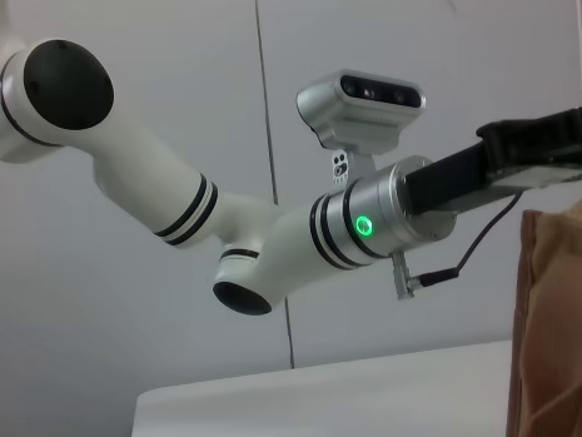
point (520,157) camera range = 42 cm.
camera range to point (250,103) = 92 cm.
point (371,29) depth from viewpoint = 94 cm.
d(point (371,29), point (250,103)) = 18 cm.
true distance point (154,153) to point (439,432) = 37 cm.
